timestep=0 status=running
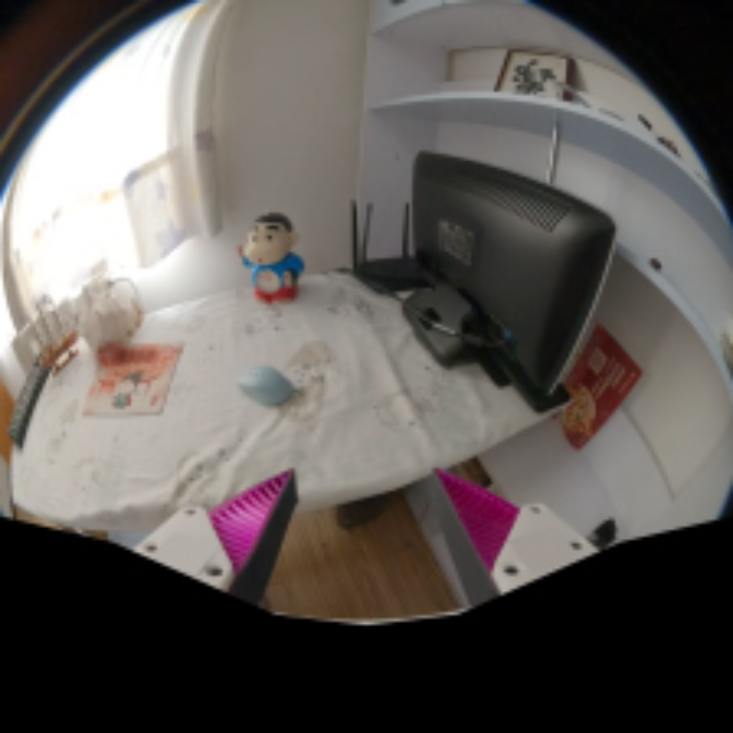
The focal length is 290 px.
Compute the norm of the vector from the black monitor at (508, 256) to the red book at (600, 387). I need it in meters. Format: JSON {"value_m": 0.435}
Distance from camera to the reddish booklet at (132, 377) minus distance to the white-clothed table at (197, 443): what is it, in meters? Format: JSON {"value_m": 0.070}
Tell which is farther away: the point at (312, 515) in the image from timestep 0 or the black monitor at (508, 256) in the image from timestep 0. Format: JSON {"value": "point at (312, 515) in the image from timestep 0"}
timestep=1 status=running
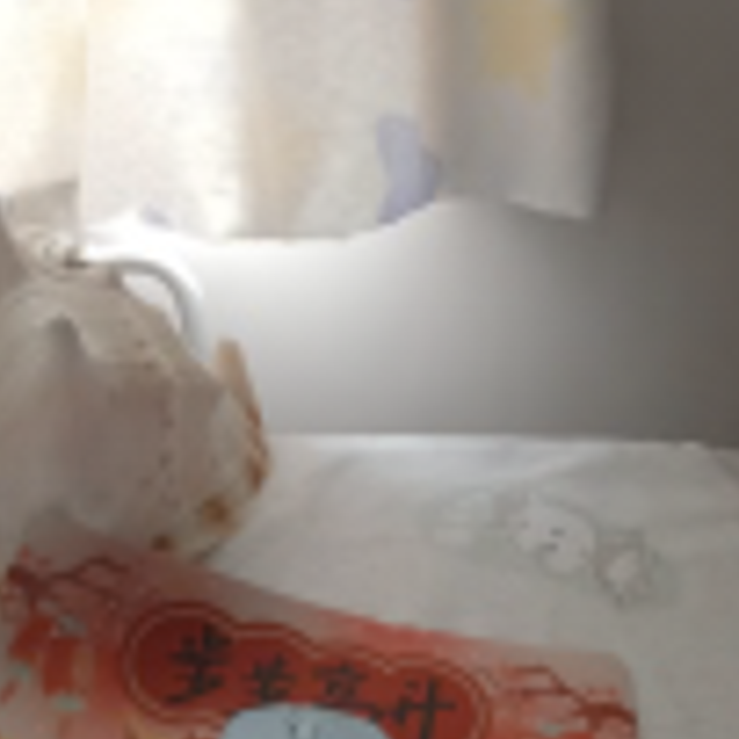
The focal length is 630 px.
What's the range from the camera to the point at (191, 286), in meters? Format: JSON {"value_m": 0.564}
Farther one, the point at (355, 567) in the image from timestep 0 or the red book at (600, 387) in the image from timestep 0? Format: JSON {"value": "point at (355, 567) in the image from timestep 0"}
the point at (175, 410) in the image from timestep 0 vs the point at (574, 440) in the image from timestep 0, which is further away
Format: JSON {"value": "point at (574, 440) in the image from timestep 0"}
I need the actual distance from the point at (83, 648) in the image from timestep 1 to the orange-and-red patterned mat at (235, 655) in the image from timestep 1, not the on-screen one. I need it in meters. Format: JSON {"value_m": 0.062}
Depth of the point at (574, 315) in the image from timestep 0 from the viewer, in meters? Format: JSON {"value_m": 0.316}
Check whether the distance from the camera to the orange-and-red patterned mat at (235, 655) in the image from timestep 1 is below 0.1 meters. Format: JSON {"value": false}
